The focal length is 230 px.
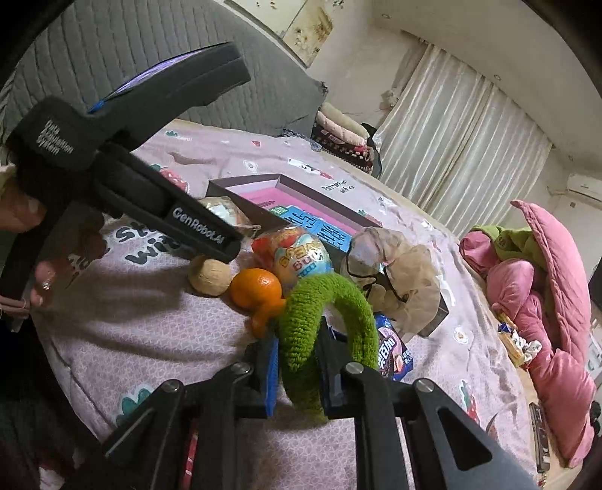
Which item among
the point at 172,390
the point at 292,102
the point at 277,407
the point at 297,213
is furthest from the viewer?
the point at 292,102

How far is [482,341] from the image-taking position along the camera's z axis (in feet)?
0.916

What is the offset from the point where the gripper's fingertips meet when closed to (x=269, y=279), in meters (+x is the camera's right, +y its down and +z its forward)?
(-0.022, -0.025, 0.037)

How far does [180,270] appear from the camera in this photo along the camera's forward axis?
0.522 feet

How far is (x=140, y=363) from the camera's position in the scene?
9.6 cm

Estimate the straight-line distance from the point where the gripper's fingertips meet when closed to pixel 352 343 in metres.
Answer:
0.031

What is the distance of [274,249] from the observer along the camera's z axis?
0.182m

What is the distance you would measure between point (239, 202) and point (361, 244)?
0.419 ft

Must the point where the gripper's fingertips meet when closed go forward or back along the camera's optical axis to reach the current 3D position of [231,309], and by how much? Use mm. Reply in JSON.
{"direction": "forward", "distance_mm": 25}

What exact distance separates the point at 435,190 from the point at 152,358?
9.894ft

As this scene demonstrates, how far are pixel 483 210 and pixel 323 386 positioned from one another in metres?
3.226

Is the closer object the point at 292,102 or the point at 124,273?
the point at 124,273

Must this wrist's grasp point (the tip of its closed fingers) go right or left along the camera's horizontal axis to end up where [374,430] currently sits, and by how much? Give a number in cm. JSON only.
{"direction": "right", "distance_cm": 1.9}

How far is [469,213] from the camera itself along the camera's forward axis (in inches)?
89.64

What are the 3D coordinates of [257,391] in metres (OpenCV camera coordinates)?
(-0.014, 0.043, 0.070)

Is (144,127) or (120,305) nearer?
(144,127)

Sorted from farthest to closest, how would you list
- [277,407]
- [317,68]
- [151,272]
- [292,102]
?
[317,68]
[292,102]
[151,272]
[277,407]

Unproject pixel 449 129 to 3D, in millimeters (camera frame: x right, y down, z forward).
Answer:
(1801, -1614, 1984)

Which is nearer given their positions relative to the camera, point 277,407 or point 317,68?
point 277,407

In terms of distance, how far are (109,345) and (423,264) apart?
23.5cm

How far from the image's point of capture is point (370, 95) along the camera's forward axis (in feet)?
7.255

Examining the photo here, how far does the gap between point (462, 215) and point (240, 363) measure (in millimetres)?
3126

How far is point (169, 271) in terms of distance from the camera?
0.152 metres

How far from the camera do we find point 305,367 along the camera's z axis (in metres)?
0.094

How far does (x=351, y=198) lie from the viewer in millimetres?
629

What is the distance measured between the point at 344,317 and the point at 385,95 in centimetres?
310.7

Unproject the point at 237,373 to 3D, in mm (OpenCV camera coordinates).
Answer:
(-22, 39, 74)
